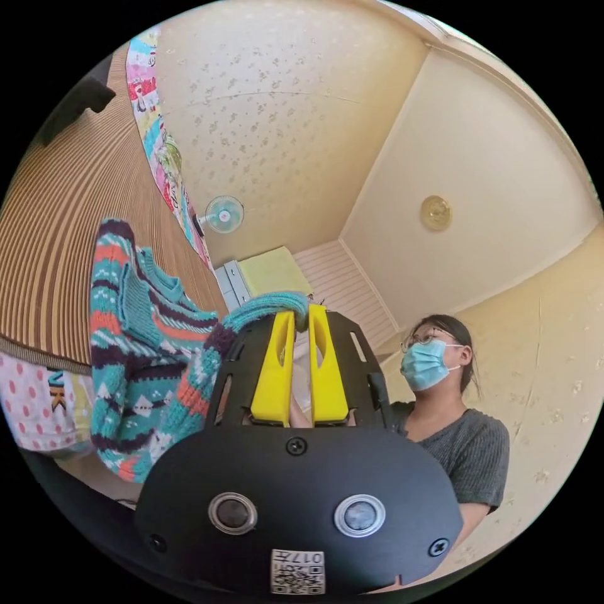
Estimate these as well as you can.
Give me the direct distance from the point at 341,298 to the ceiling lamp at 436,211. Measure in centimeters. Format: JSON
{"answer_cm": 251.8}

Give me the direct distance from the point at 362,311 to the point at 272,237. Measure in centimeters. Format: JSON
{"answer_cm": 246.2}

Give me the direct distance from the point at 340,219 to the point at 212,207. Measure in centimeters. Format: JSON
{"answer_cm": 264.8}

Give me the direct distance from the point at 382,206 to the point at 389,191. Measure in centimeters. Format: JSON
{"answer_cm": 31.4}

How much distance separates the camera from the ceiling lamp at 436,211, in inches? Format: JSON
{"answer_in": 72.4}

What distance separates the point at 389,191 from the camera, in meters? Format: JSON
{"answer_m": 2.375}

